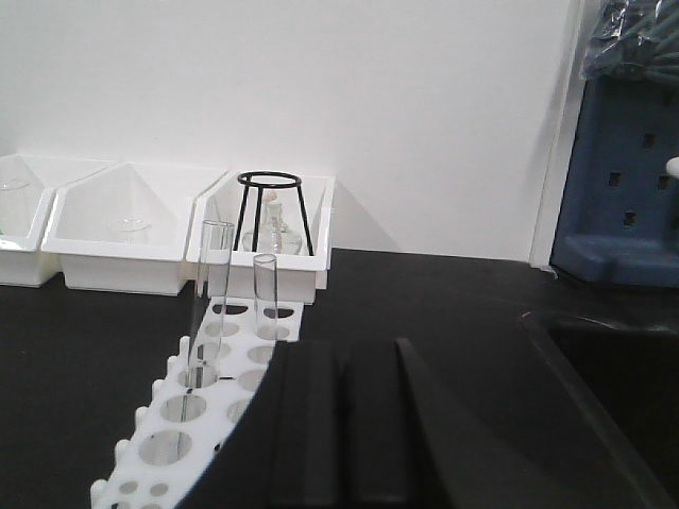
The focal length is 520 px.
> Need the farther of the point at [544, 87] and the point at [104, 407] from the camera.
The point at [544, 87]
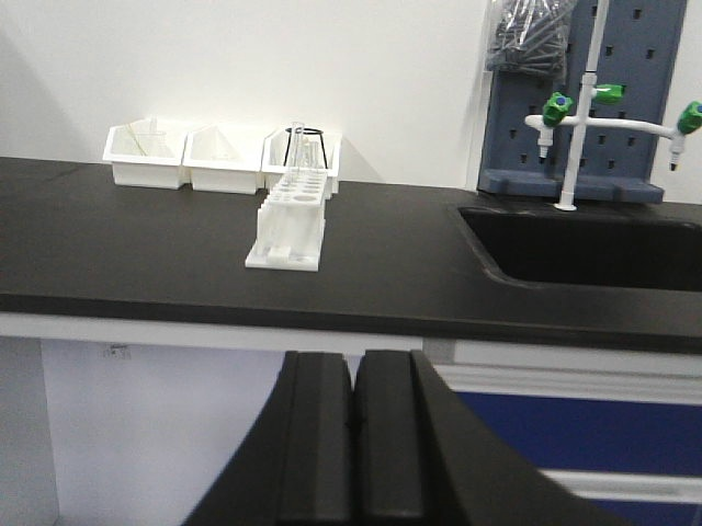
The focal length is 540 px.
> Need the farther of the point at [485, 220] and the point at [354, 143] from the camera.
The point at [354, 143]
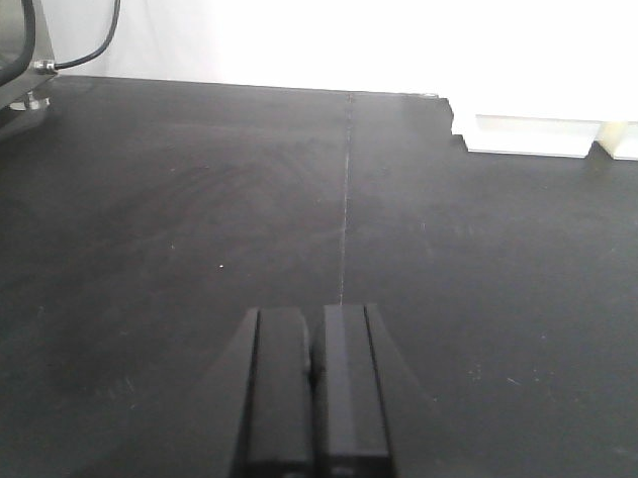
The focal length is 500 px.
> Need the farther of the point at [443, 216] and the point at [132, 109] from the camera.
The point at [132, 109]
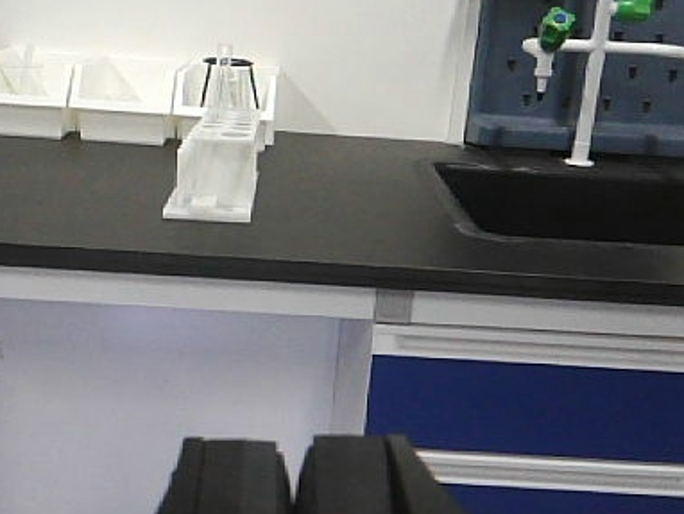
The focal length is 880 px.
> Need the farther of the point at [171, 119] and the point at [666, 513] from the camera.
The point at [171, 119]
